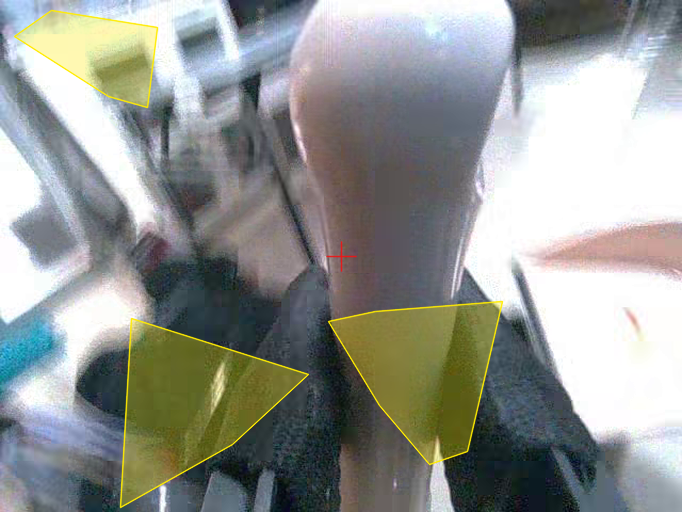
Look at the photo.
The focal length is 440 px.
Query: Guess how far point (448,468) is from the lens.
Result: 2.8 inches
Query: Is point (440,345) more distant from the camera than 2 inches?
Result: Yes
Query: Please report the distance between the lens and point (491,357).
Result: 2.5 inches
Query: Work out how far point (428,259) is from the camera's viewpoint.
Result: 2.2 inches
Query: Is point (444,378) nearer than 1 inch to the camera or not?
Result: No
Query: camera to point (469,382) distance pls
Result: 2.5 inches
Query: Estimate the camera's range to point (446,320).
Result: 2.5 inches
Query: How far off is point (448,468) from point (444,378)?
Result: 0.6 inches
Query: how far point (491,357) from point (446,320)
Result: 0.3 inches
